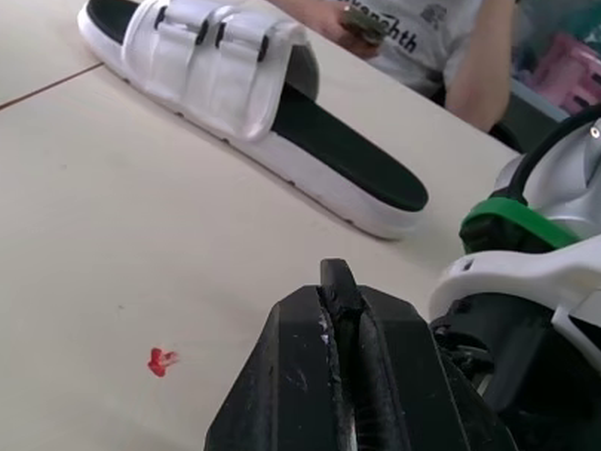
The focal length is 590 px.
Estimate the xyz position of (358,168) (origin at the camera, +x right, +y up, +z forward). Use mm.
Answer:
(36, 36, 373)

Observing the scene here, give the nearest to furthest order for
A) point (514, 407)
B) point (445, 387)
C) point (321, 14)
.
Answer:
1. point (445, 387)
2. point (514, 407)
3. point (321, 14)

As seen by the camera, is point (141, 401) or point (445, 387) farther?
point (141, 401)

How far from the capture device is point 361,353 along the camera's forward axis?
0.081 metres

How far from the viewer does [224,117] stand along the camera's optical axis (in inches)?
14.43

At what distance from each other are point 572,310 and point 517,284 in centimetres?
2.2

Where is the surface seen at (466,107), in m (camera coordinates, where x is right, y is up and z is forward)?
(0.274, 0.194, 0.984)

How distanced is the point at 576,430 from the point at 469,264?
6.2 cm

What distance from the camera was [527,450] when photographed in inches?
5.87

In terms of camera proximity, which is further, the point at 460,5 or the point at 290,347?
the point at 460,5

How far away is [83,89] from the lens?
0.345 m

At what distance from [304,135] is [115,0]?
6.46 inches

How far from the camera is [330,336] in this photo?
7.6cm

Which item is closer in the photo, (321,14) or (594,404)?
(594,404)

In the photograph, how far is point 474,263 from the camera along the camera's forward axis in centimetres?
19.3

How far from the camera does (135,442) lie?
18.7 centimetres

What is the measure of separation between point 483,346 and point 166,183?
0.198 meters

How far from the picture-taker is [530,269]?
0.567ft

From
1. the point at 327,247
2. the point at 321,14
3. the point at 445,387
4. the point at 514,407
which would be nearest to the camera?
the point at 445,387

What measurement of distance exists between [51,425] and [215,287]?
101 mm

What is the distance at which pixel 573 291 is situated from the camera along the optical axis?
15.9 cm

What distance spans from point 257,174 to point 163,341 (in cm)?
16.2

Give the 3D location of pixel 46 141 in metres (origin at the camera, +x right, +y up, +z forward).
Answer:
(-0.126, 0.042, 0.288)
